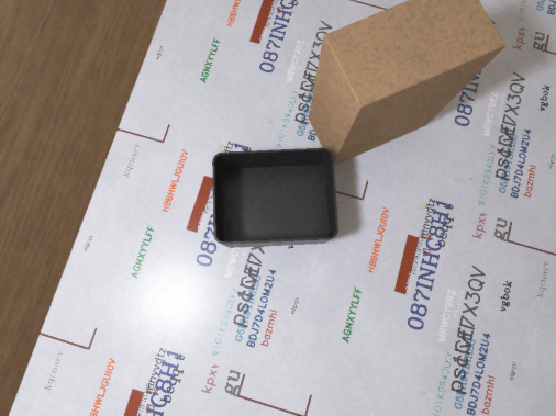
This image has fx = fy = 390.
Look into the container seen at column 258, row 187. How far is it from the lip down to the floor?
~5 cm.
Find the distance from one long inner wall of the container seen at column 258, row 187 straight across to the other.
~8 cm.
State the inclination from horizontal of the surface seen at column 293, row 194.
~0 deg.
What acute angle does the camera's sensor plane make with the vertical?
~81 deg.
